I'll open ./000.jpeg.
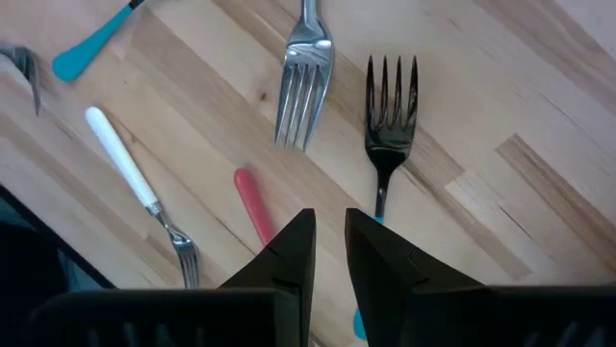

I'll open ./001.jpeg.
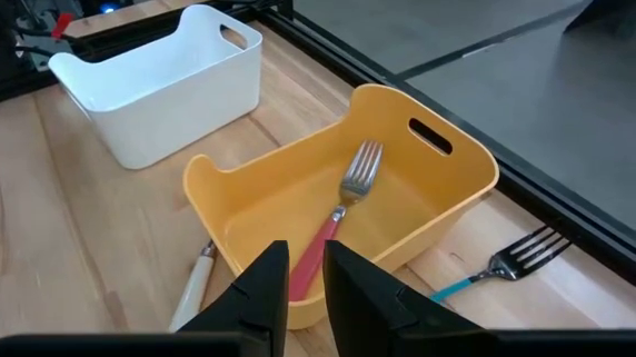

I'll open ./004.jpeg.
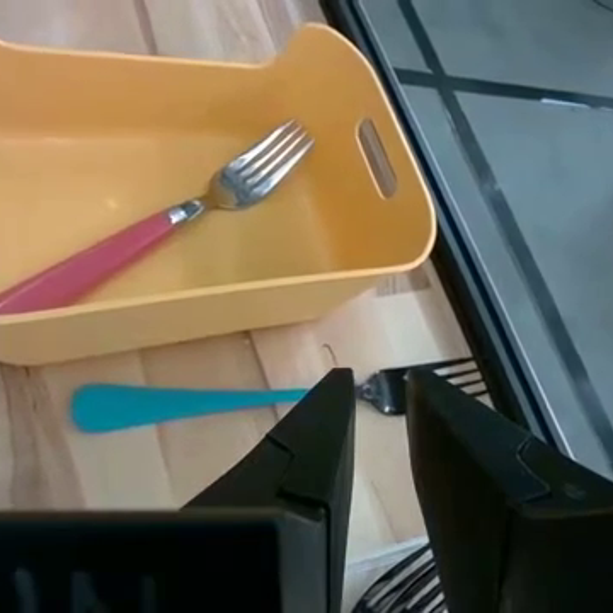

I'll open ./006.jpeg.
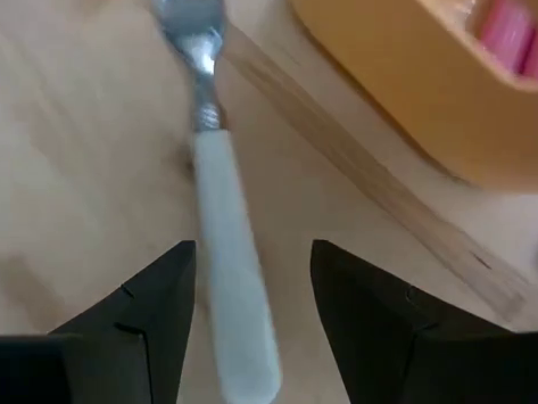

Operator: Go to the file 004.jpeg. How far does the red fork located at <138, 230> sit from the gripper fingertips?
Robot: 19.2 cm
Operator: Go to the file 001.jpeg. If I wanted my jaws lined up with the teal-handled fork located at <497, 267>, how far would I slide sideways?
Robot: right 16.0 cm
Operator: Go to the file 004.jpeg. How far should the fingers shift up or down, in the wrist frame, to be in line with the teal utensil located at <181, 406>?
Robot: down 7.2 cm
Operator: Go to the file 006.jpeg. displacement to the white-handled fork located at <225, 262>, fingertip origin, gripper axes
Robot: left 1.1 cm / down 0.3 cm / forward 0.5 cm
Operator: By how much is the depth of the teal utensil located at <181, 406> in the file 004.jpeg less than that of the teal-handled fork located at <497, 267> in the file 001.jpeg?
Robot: 3.8 cm
